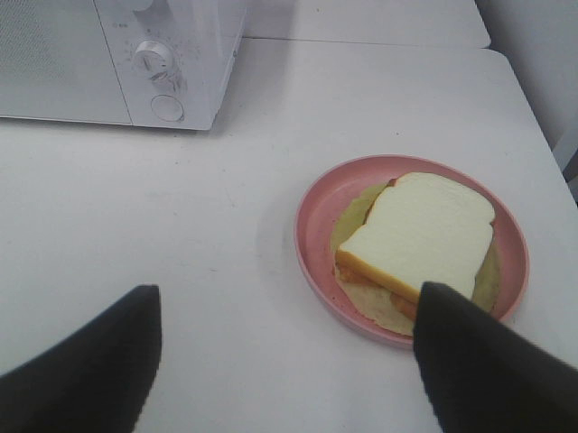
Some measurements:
Which one is more distant from the lens: the sandwich seen at (420, 234) or the spot at pixel (74, 193)? The spot at pixel (74, 193).
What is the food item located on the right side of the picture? It is a sandwich made with white bread.
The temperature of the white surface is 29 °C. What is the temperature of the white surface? The temperature of the white surface is 29 °C.
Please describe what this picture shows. The picture shows a sandwich on a pink plate on a white surface, with part of a grey appliance at the upper left and two dark, blurred gripper fingers at the bottom.
What's the depth of the pink plate seen at (317, 217) in this frame in mm? Roughly is fine. About 447 mm.
Quick one: depth of the spot at pixel (446, 167) in mm? Roughly is fine. About 467 mm.
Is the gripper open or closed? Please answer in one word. Open
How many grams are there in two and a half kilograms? There are 2,500 grams in two and a half kilograms.
How far is the sandwich seen at (420, 234) from the pink plate seen at (317, 217) in mm? Roughly is fine. About 105 mm.
